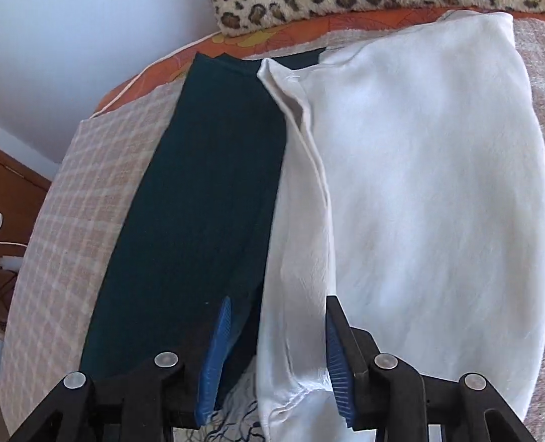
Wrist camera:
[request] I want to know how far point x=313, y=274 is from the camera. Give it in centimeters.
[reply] 11.9 cm
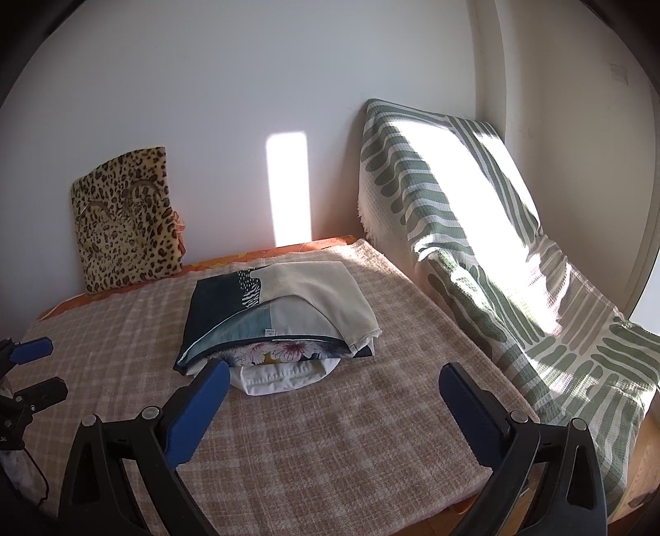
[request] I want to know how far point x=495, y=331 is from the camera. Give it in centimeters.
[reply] 36.1 cm
